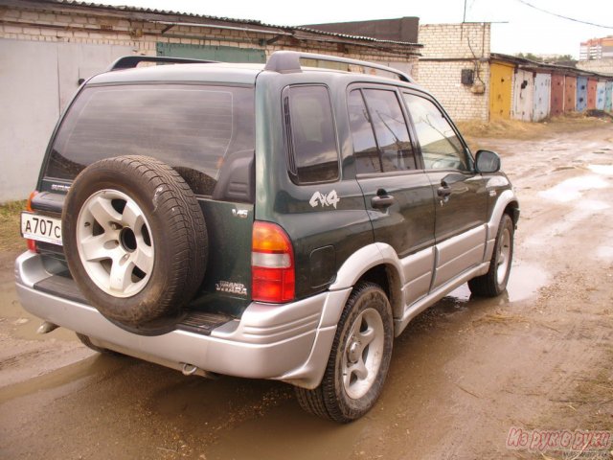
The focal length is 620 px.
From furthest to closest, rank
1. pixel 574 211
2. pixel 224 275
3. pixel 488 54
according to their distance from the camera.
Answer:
pixel 488 54 → pixel 574 211 → pixel 224 275

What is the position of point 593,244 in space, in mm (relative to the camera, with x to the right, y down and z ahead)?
(3501, 181, 7539)

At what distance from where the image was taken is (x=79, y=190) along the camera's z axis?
291 cm

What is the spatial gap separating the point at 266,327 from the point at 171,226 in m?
0.60

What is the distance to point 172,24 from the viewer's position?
11.1 m

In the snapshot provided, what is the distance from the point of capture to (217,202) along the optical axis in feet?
9.42

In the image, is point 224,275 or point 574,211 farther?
point 574,211

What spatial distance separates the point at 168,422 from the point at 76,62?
833cm

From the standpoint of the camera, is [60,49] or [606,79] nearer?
[60,49]

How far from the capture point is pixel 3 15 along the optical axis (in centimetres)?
900

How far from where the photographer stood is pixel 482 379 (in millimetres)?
3961

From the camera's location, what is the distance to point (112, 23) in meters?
10.6

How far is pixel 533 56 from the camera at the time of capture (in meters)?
73.4

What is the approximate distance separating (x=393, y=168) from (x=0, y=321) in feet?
11.0

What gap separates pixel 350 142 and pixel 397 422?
5.12 ft

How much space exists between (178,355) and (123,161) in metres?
0.92

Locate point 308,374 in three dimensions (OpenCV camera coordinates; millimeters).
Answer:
(11, 688, 2949)

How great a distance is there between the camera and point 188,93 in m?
3.12

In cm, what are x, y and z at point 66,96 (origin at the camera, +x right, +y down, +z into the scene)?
(-390, -217, 1005)

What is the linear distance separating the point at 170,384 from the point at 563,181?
11336 millimetres

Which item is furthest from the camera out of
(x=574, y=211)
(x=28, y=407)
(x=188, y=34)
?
(x=188, y=34)

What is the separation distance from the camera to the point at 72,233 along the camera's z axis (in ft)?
9.70

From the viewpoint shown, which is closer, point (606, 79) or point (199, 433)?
point (199, 433)
